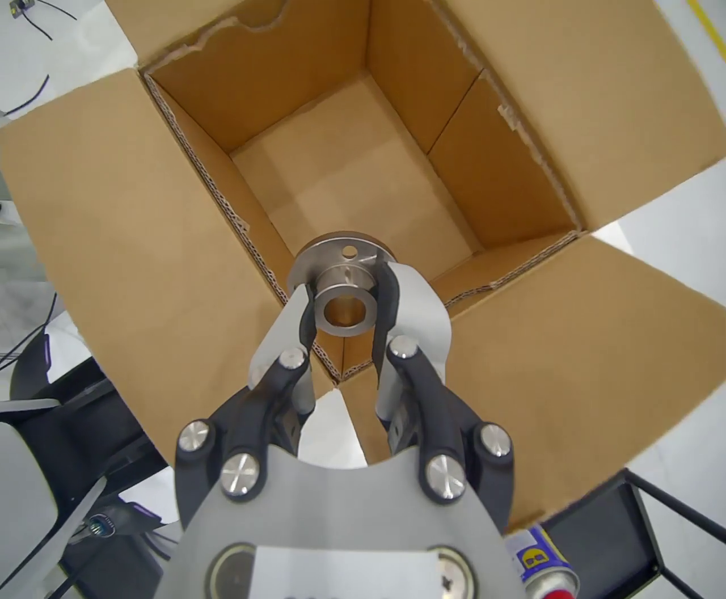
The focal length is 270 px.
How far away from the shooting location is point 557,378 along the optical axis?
0.152 m

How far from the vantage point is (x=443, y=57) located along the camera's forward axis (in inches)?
8.78

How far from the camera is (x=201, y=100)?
10.15 inches

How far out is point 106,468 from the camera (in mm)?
537

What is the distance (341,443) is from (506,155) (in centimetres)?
39.6

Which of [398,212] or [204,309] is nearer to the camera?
[204,309]

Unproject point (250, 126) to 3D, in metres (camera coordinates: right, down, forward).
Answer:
(-0.128, -0.204, 0.332)

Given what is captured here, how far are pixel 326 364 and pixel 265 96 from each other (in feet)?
0.993

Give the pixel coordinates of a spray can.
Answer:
(539, 561)

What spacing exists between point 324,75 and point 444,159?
0.179 metres

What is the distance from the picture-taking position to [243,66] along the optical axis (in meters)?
0.249

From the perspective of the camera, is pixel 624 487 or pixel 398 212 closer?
pixel 398 212

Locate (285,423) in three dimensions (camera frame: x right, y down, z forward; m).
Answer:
(-0.020, 0.040, 0.081)

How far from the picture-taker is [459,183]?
1.052ft

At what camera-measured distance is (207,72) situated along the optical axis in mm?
235

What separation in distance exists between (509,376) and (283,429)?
5.76 inches

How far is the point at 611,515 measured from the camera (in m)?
0.595

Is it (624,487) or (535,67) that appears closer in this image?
(535,67)

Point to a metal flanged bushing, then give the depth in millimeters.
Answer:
[341, 264], 130 millimeters
